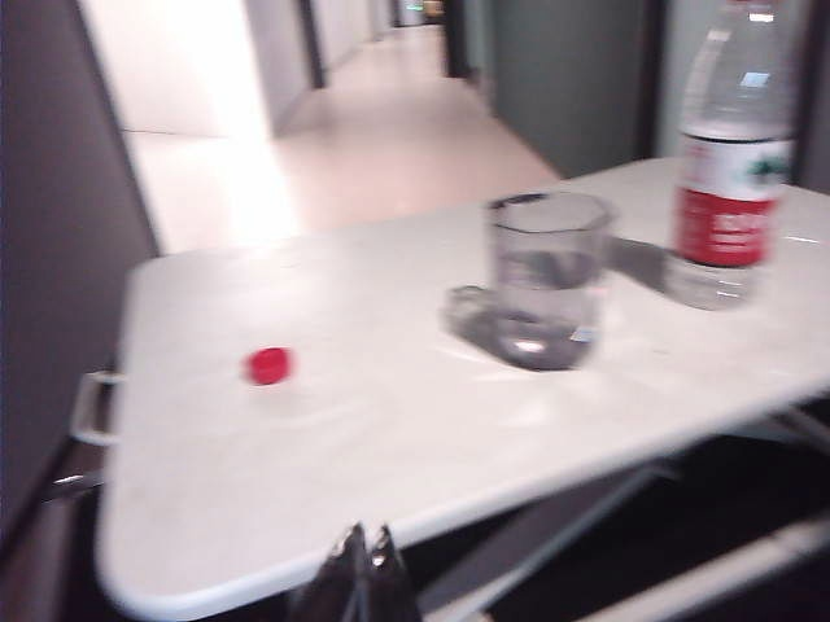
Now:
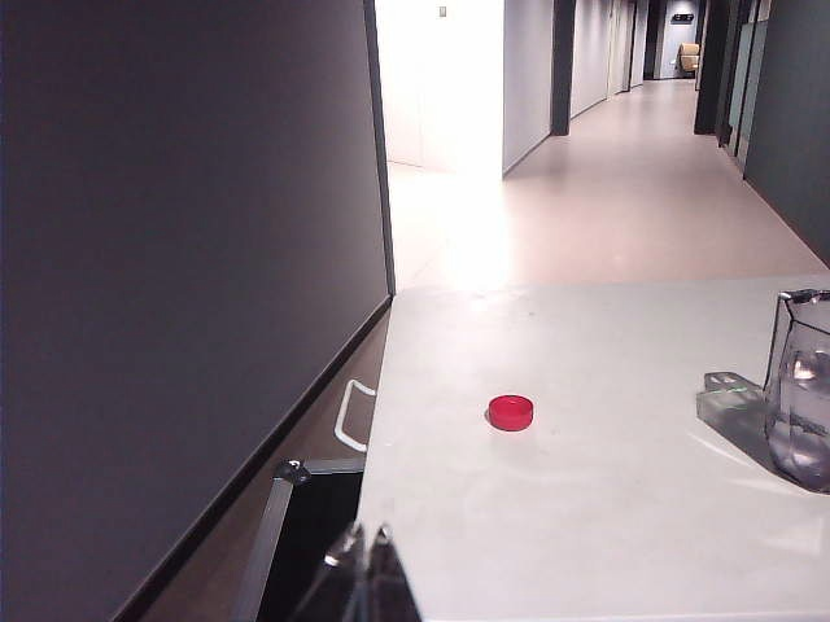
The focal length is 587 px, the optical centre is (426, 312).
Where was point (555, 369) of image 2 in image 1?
[315, 314]
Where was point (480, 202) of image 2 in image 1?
[251, 165]
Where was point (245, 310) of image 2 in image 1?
out of view
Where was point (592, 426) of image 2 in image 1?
[351, 361]
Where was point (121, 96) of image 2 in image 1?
out of view
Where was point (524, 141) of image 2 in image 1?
[285, 98]
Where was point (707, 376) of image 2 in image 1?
[447, 292]
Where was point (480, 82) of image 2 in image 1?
[224, 35]
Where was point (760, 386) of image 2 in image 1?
[492, 292]
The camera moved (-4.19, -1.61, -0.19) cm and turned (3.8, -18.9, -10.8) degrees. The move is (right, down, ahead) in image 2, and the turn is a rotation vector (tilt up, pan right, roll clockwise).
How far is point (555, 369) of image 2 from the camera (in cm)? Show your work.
In image 1: (315, 314)
Lens distortion: small
Corrected for the turn = (315, 314) rotated by (-3.8, 18.9, 10.8) degrees = (507, 351)
Shift in x = 507 - 555 = -48 px
Pixels from centre = 507 - 426 = 81 px
Depth = (focal length × move right - pixels from centre × move ahead) / shift = (587 × (-4.19) - 81 × (-0.19)) / (-48) = (-2459.53 - (-15.39)) / (-48) = -2444.14 / (-48) = 50.9 cm
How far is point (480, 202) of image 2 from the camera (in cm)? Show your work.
In image 1: (251, 165)
Lens distortion: small
Corrected for the turn = (251, 165) rotated by (-3.8, 18.9, 10.8) degrees = (475, 199)
Shift in x = 475 - 480 = -5 px, too small to triangulate
Depth by eye ≈ 483.6 cm
